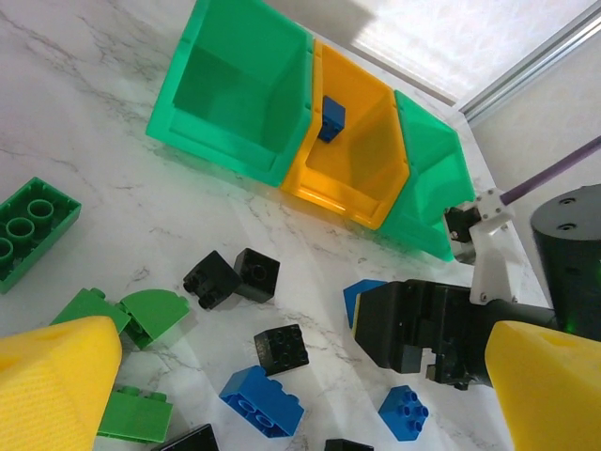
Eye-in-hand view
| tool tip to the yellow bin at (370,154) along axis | 344 millimeters |
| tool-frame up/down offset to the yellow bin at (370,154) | down 68 millimeters |
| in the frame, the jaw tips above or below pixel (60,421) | above |
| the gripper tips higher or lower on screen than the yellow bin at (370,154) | lower |
